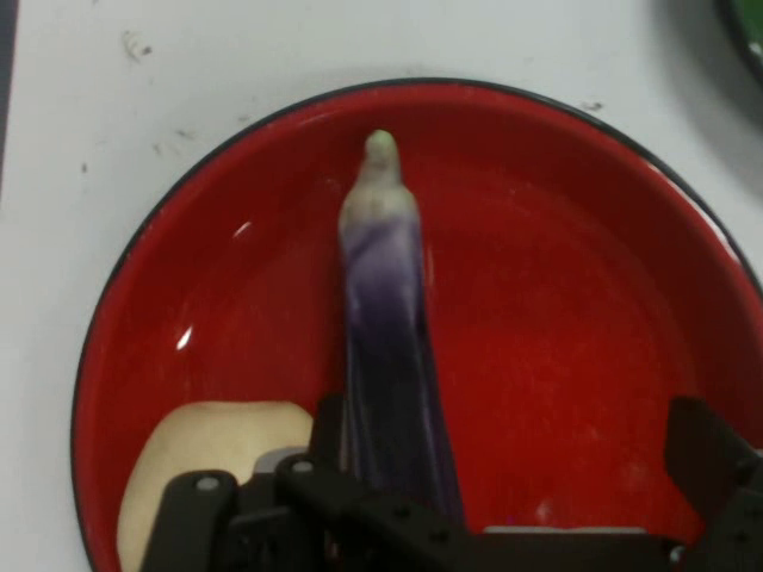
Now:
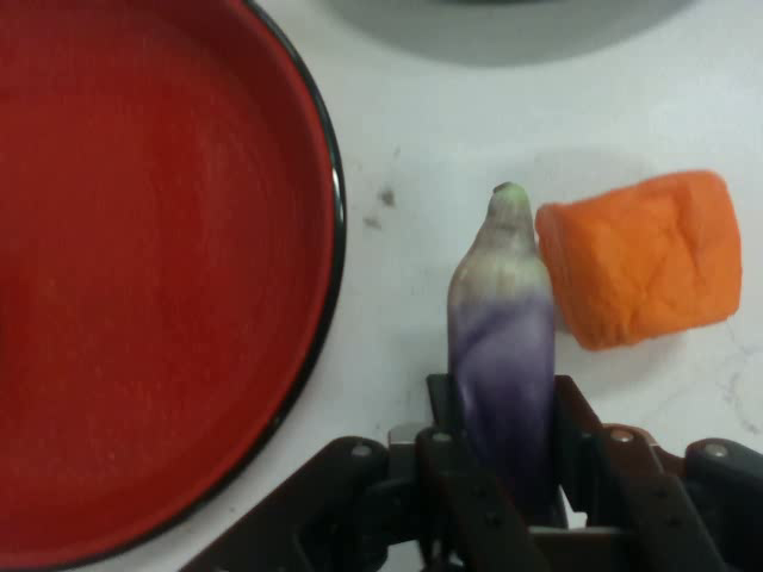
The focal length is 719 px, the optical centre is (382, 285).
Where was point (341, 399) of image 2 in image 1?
out of view
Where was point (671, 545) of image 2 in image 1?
on the gripper
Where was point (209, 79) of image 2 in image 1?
[616, 262]
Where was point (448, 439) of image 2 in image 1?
on the gripper
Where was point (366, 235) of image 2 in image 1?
out of view
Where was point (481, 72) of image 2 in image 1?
out of view
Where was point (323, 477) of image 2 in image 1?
on the gripper
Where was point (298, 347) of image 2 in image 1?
out of view
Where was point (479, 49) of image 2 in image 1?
out of view
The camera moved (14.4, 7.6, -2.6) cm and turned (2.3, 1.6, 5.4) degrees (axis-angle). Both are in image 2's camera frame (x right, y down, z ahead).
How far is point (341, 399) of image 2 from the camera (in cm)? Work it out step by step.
Same point in image 1: out of view, so can't triangulate
Depth ≈ 26.0 cm
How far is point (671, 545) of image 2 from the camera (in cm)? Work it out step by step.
Same point in image 1: it moves with the camera, so can't triangulate
Depth ≈ 9.5 cm
